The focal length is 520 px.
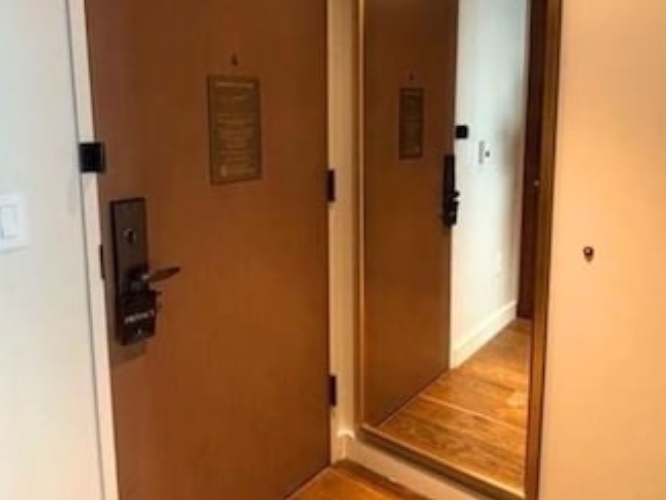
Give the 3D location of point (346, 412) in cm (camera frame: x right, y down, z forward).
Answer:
(4, 66, 227)

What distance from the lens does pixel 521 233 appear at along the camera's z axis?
2.13 metres

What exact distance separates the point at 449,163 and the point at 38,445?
1.81m

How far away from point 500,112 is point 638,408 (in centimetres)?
113

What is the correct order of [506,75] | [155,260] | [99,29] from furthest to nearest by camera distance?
[506,75] → [155,260] → [99,29]

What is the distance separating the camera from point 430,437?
2.22m

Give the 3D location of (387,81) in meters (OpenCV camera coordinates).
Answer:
(0.21, -0.69, 2.04)

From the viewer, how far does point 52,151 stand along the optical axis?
112 cm

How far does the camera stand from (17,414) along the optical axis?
1.15 meters

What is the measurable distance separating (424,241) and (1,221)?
1703 millimetres

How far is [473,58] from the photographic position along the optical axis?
2.15 meters

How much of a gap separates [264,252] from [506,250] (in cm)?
110

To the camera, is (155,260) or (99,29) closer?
(99,29)

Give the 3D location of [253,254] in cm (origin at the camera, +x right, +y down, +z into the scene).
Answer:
(-27, 0, 169)

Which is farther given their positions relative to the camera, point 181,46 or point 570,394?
point 570,394

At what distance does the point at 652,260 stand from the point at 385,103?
105 centimetres

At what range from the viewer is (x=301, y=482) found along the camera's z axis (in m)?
2.09

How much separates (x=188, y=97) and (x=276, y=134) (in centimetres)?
38

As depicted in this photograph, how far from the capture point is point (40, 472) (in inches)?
47.9

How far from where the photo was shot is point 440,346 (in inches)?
99.6

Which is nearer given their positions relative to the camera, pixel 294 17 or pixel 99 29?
pixel 99 29

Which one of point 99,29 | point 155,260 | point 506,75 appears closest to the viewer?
point 99,29

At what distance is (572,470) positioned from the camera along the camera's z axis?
68.9 inches
